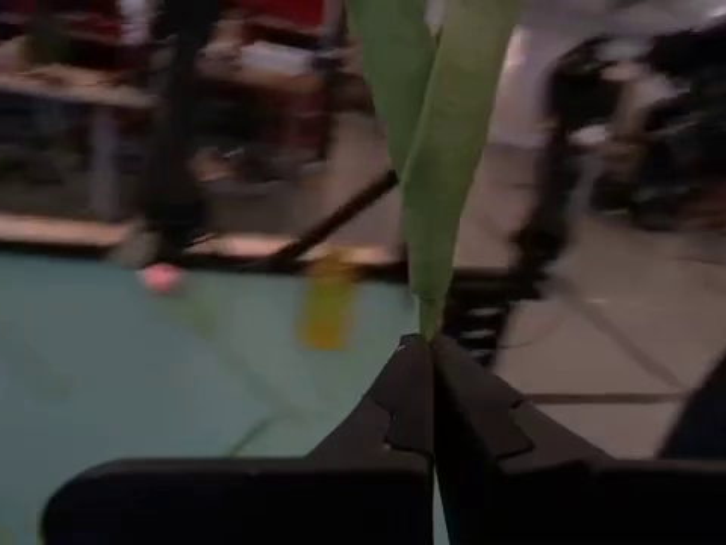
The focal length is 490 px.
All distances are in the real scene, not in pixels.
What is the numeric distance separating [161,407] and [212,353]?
4.00 inches

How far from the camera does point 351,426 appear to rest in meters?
0.07

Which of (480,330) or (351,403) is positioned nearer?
(351,403)

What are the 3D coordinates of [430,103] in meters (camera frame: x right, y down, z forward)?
(0.014, -0.034, 0.099)

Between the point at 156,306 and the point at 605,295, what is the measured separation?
10.588ft

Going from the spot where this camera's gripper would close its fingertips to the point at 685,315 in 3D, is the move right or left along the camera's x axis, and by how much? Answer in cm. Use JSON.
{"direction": "right", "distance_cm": 217.1}

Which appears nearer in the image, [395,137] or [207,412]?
[395,137]

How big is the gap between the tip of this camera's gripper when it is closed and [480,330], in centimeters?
79.8

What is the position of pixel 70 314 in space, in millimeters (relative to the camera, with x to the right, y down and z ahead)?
(-350, 50, 604)

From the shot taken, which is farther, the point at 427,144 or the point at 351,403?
the point at 351,403

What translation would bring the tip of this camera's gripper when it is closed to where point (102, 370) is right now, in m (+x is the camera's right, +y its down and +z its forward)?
(-0.289, 0.082, 0.417)

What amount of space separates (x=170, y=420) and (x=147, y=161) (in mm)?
361

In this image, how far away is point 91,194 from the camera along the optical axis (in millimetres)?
3160

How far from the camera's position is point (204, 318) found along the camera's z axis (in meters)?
0.65

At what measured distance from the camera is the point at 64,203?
9.968 ft

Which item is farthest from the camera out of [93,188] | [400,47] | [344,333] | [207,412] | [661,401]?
[93,188]

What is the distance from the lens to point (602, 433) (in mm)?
1908

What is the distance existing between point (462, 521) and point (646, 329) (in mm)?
3302

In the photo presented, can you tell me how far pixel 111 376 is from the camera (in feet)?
1.71

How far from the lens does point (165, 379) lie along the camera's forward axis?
1.738 ft

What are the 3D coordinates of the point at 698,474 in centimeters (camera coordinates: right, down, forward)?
(2.4, 1.4, 3.3)

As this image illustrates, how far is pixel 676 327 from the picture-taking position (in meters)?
2.97

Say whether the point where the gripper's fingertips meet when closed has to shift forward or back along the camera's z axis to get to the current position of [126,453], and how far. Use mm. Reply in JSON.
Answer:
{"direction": "forward", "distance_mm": 329}

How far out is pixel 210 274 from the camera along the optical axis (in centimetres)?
75.5

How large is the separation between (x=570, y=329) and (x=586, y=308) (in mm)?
381

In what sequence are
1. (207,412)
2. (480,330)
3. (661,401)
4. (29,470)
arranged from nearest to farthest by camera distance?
(29,470) → (207,412) → (480,330) → (661,401)

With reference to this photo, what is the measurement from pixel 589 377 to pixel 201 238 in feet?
6.91
